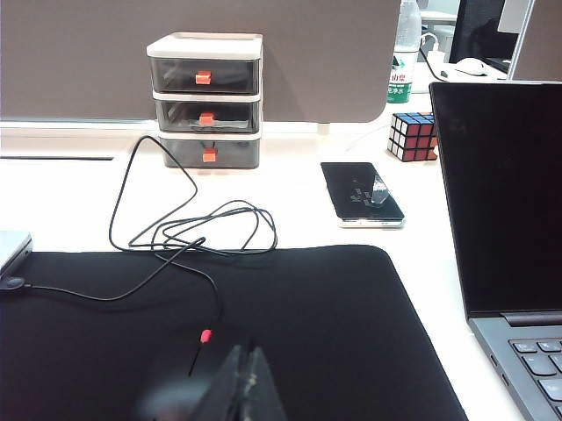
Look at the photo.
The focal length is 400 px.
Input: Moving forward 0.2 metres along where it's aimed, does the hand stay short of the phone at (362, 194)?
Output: yes
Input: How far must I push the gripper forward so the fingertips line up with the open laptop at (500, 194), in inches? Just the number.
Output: 8.7
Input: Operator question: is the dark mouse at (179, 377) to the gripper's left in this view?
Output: yes
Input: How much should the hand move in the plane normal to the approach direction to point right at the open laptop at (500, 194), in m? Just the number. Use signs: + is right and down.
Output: 0.176, 0.076
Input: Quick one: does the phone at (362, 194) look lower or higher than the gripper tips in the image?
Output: higher
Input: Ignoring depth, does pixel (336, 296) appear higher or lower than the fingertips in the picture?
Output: higher
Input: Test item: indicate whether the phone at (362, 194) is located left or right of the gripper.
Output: right
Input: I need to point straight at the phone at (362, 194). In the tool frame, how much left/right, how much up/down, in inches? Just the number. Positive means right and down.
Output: 3.7, 6.0
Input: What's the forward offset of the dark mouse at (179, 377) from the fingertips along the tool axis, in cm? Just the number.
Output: 9.8
